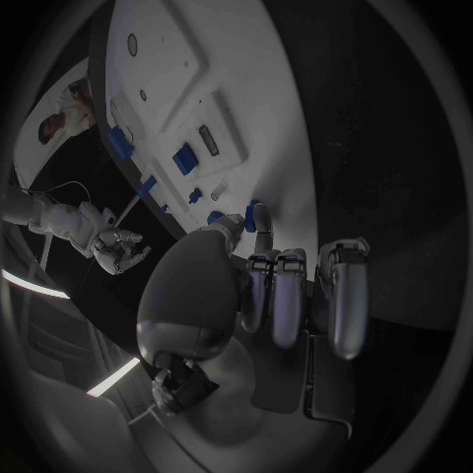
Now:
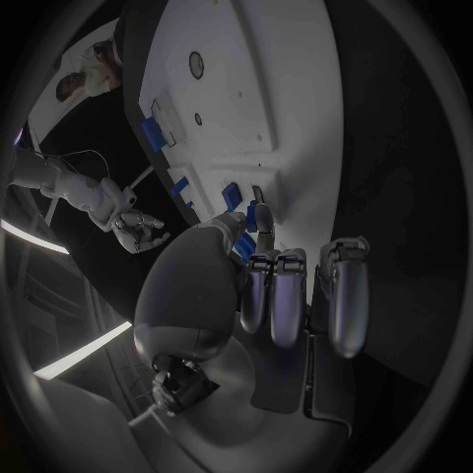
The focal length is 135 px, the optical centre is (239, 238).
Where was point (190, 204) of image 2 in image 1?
[165, 207]
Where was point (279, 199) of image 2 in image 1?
[226, 125]
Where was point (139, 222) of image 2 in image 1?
[117, 239]
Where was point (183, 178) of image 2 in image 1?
[151, 177]
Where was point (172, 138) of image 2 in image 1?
[130, 132]
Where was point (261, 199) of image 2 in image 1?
[211, 141]
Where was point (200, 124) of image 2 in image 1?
[145, 99]
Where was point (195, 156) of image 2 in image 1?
[154, 145]
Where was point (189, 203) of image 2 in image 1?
[164, 206]
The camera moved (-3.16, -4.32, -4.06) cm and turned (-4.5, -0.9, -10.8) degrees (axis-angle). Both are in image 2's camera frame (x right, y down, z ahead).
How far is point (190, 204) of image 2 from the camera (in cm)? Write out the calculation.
Match in image 1: (165, 207)
Lens distortion: too large to triangulate
Depth ≈ 32.3 cm
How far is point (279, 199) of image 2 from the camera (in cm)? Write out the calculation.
Match in image 1: (226, 125)
Lens distortion: too large to triangulate
Depth ≈ 11.9 cm
